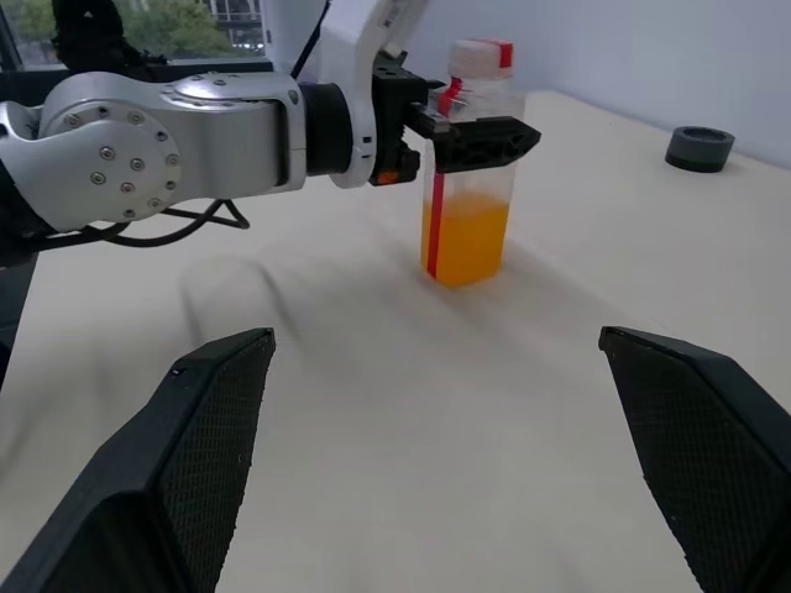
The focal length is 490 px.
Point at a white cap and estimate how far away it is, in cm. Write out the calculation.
Location: (476, 58)
Opposite edges: (450, 58), (512, 60)
Apparent size = sqrt((512 - 450)**2 + (60 - 58)**2) = 62 px
Real size ~ 3.4 cm
Distance = focal length * real size / apparent size = 490 * 3.4 / 62 = 26.9 cm
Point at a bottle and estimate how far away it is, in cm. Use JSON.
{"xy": [465, 204], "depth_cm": 31.2}
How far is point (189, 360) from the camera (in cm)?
7.8
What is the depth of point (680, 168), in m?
0.54
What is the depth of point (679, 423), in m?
0.08
